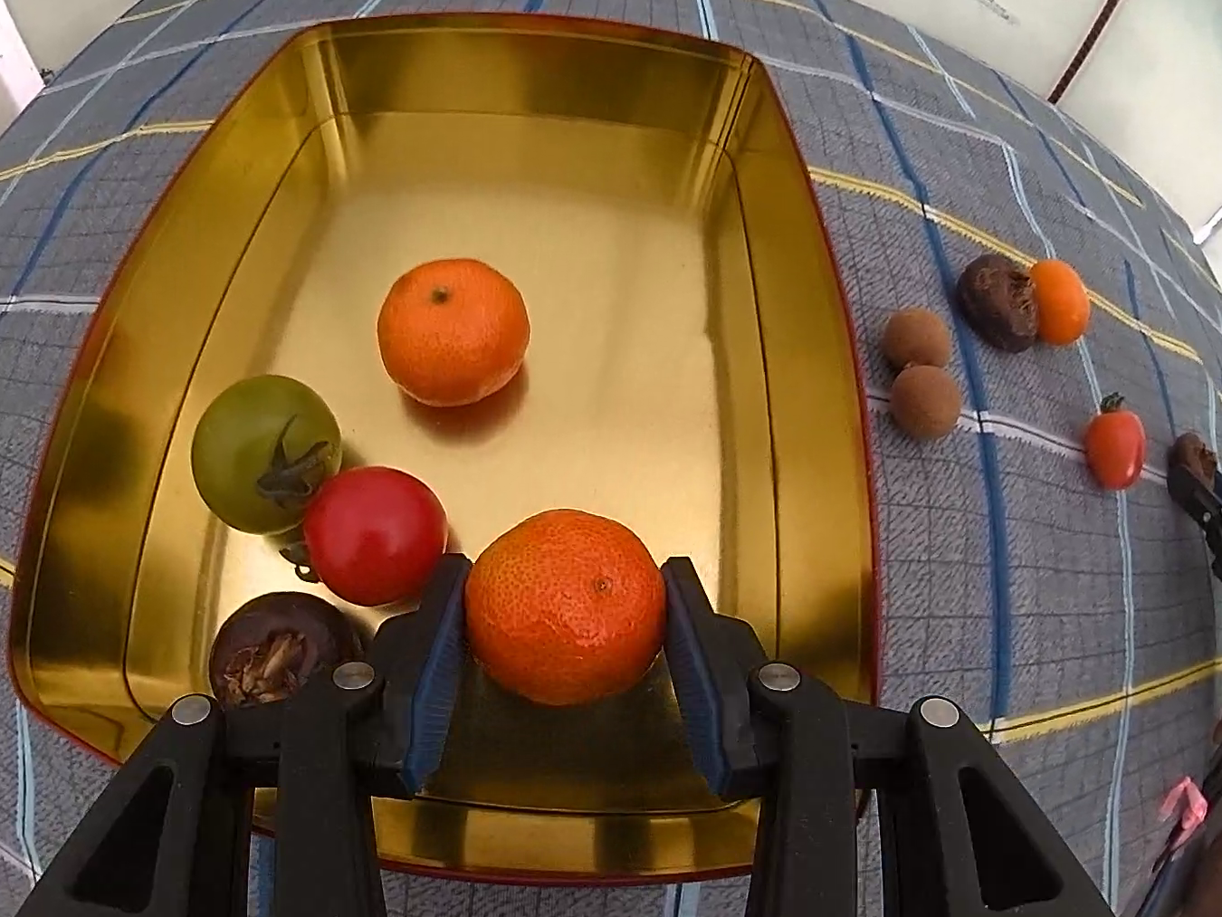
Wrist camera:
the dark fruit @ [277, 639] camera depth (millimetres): 99
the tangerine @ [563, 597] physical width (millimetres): 38
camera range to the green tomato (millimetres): 107
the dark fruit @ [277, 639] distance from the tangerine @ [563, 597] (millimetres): 62
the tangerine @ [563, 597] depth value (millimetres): 94
